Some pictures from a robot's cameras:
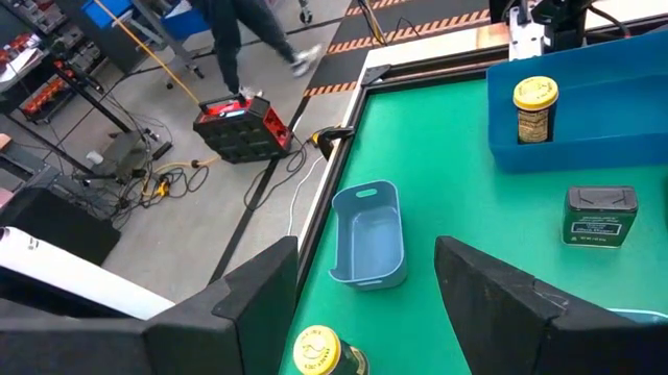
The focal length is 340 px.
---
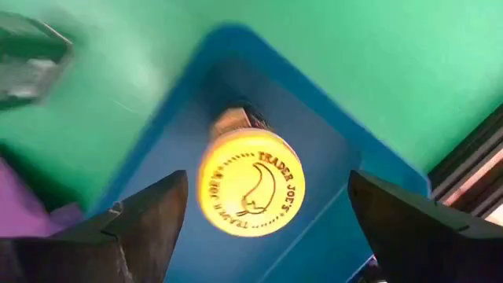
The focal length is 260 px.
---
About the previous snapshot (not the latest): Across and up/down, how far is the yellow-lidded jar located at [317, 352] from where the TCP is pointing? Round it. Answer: The lateral and vertical move bringing the gripper in line with the yellow-lidded jar located at [317, 352] is 3 centimetres to the left and 21 centimetres down.
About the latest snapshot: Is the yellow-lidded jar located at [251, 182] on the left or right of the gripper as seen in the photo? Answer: Compared with the jaws, the yellow-lidded jar located at [251, 182] is off to the left.
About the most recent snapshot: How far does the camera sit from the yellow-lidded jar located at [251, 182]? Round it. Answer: The depth at the yellow-lidded jar located at [251, 182] is 12 centimetres.
